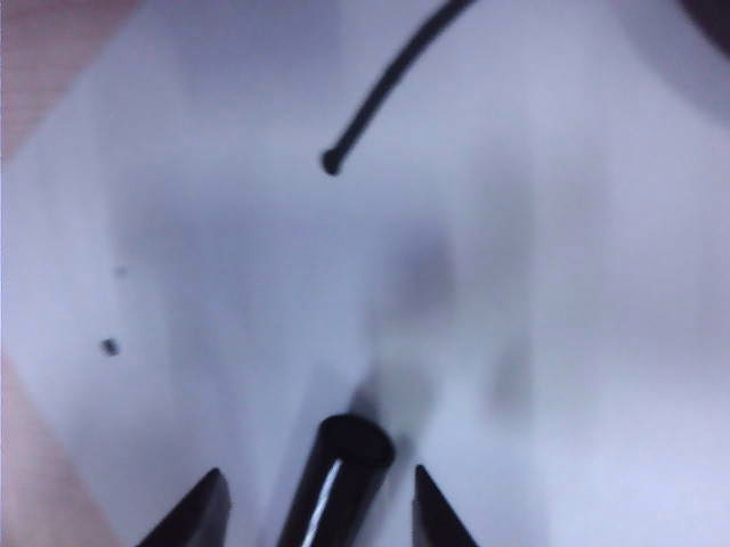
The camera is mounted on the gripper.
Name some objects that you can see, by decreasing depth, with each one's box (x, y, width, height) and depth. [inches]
- dark round object: [102, 338, 18, 19], 5.8 in
- black cable: [322, 0, 152, 175], 4.5 in
- black cylinder: [277, 415, 118, 132], 4.3 in

